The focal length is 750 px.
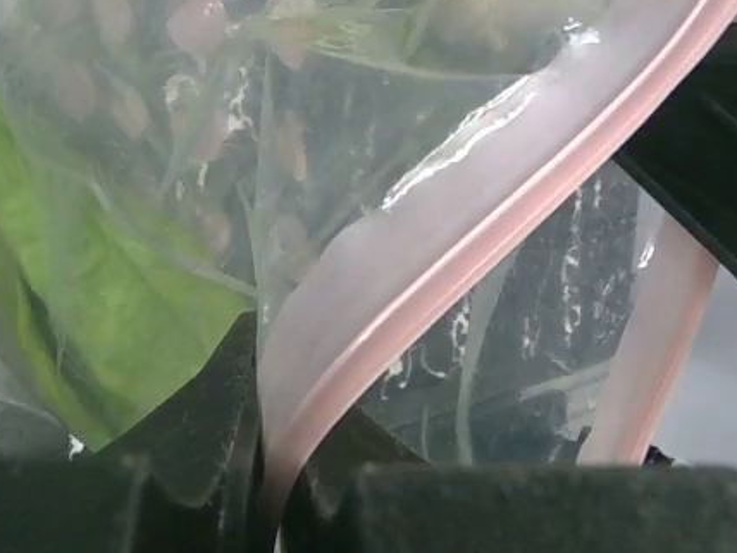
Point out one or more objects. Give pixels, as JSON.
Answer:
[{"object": "clear crinkly plastic zip-top bag", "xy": [133, 118]}]

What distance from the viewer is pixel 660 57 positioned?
107 mm

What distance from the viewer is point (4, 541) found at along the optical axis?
0.030 meters

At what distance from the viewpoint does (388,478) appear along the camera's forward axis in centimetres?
3.7

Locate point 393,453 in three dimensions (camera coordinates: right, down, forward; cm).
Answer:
(0.2, 1.9, 8.4)

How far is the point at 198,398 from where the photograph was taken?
98 millimetres

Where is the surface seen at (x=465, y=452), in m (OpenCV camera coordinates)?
(0.078, 0.144, 0.634)

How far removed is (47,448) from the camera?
0.363m

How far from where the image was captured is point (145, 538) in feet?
0.128

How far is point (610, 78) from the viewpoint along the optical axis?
104 mm

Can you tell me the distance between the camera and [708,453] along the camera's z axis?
2.726 feet
